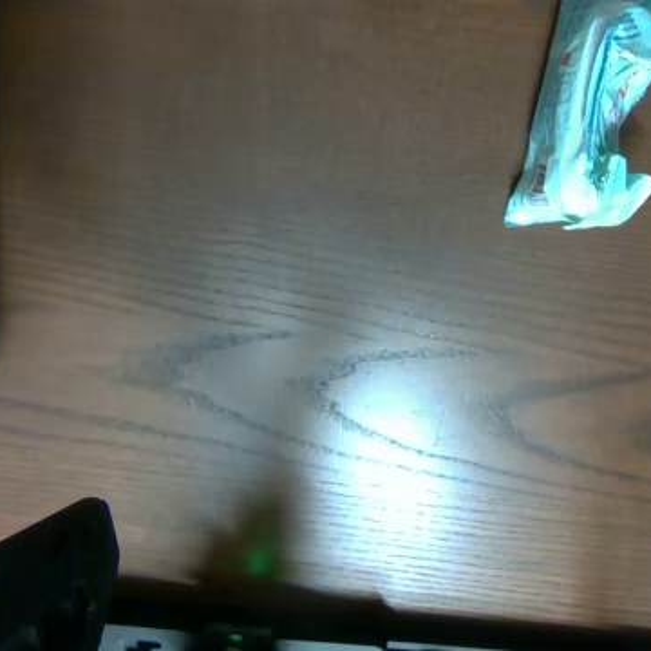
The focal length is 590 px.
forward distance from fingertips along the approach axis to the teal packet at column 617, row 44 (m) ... 0.20
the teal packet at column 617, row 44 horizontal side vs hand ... right
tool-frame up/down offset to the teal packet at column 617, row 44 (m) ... up by 0.07
